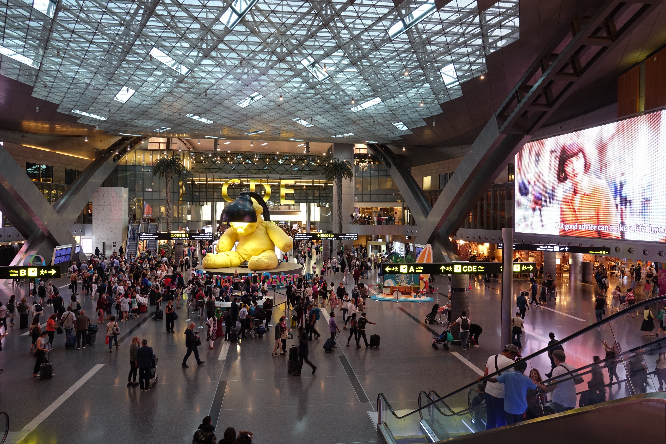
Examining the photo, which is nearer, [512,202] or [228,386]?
[228,386]

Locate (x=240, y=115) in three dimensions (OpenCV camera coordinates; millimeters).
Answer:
(-5794, -6672, 27766)

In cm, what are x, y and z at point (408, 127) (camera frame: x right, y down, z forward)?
(517, -648, 3055)

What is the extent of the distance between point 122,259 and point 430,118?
2259 centimetres

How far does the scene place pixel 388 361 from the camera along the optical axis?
12094mm

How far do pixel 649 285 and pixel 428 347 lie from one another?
686 inches

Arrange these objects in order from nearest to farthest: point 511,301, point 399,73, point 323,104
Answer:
point 511,301
point 399,73
point 323,104

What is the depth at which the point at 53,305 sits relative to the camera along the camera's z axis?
53.6 ft

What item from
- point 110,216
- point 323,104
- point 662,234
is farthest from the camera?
point 110,216

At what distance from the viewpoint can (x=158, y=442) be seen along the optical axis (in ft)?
24.5

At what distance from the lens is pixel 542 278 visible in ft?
96.9

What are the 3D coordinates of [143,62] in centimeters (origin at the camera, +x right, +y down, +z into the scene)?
(-793, -666, 1856)

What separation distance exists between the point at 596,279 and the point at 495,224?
798cm

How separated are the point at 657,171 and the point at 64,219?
1296 inches

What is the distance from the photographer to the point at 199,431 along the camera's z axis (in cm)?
603

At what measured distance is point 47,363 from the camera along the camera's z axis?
10445 millimetres

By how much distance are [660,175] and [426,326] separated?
1054 centimetres

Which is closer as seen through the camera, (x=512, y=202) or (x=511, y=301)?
(x=511, y=301)

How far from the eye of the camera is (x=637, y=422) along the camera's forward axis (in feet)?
10.6

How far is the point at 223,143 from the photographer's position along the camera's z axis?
56125mm

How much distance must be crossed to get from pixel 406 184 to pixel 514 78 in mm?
14761

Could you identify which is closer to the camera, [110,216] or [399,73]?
[399,73]

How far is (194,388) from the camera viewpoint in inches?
388
